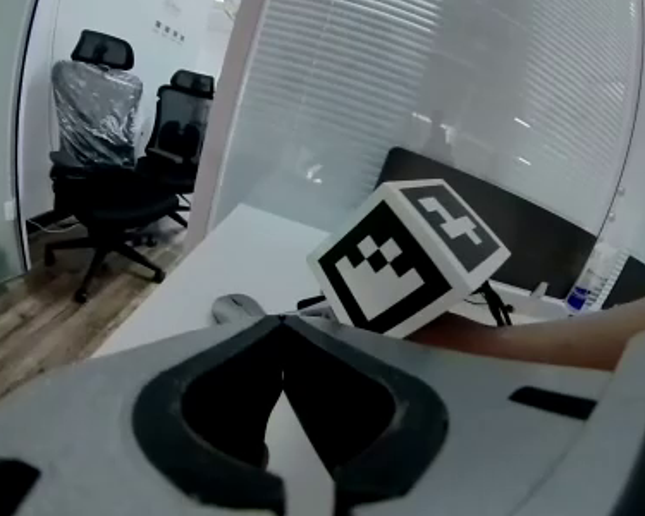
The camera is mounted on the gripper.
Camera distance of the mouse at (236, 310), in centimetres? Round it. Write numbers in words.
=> thirty centimetres
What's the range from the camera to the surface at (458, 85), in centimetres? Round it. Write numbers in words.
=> fifty-two centimetres
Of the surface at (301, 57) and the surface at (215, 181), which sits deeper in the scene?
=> the surface at (215, 181)
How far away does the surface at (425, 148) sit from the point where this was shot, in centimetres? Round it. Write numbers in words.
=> fifty-nine centimetres
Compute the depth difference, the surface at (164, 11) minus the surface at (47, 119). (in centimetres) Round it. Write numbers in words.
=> forty centimetres
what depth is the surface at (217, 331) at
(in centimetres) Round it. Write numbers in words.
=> nine centimetres
